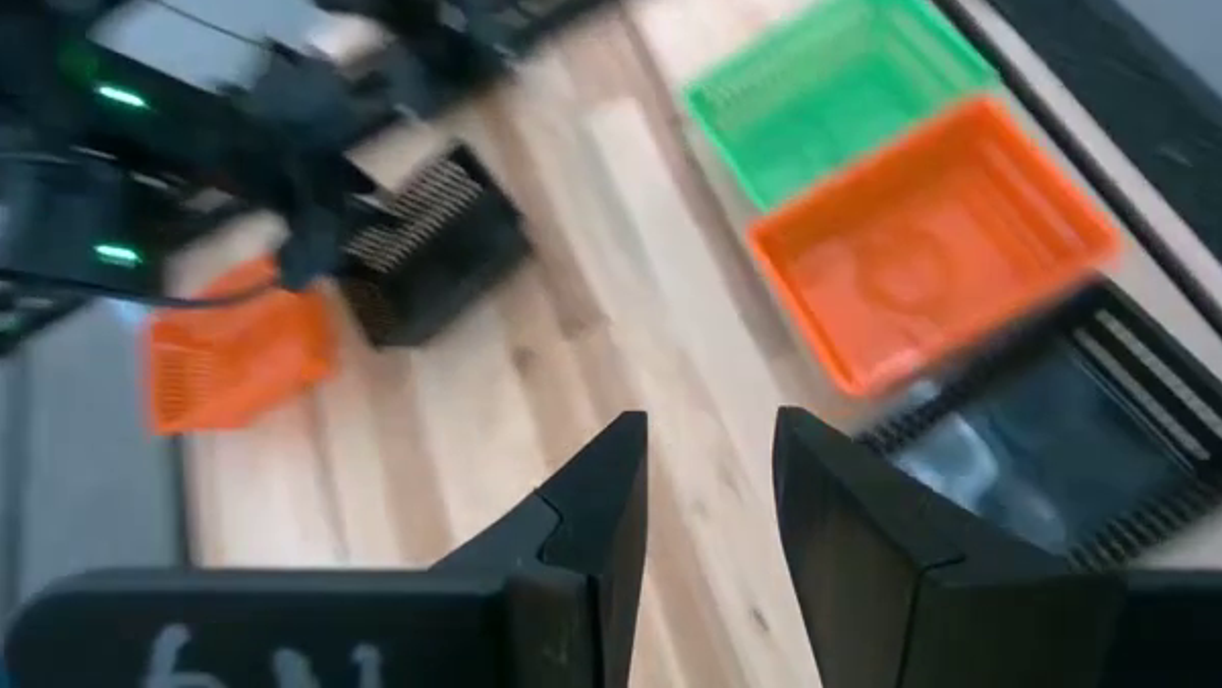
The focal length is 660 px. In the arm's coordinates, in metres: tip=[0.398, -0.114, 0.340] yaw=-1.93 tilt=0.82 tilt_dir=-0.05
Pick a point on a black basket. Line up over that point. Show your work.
Black basket: at (1080, 436)
Where the gripper would land: (830, 560)
Offset right in the image ≈ 0.141 m
Offset up in the image ≈ 0.058 m
Image right, in the arm's axes = (cos(yaw), sin(yaw)) = (cos(-1.93), sin(-1.93)) = (-0.352, -0.936)
Image up, in the arm's axes = (-sin(yaw), cos(yaw)) = (0.936, -0.352)
Move = offset right × image right + offset up × image up = 0.141 × (-0.352, -0.936) + 0.058 × (0.936, -0.352) = (0.005, -0.152) m
New position = tip + move = (0.398, -0.114) + (0.005, -0.152) = (0.403, -0.266) m
Distance to move = √(0.005² + (-0.152)²) = 0.152 m
Lined up already (within 0.02 m)? 0.152 ≥ 0.02, so no
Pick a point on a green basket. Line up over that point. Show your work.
Green basket: at (858, 68)
Where the gripper would land: (830, 560)
Offset right in the image ≈ 0.054 m
Offset up in the image ≈ 0.313 m
Image right, in the arm's axes = (cos(yaw), sin(yaw)) = (cos(-1.93), sin(-1.93)) = (-0.352, -0.936)
Image up, in the arm's axes = (-sin(yaw), cos(yaw)) = (0.936, -0.352)
Move = offset right × image right + offset up × image up = 0.054 × (-0.352, -0.936) + 0.313 × (0.936, -0.352) = (0.274, -0.161) m
New position = tip + move = (0.398, -0.114) + (0.274, -0.161) = (0.672, -0.275) m
Distance to move = √(0.274² + (-0.161)²) = 0.318 m
Lined up already (within 0.02 m)? 0.318 ≥ 0.02, so no
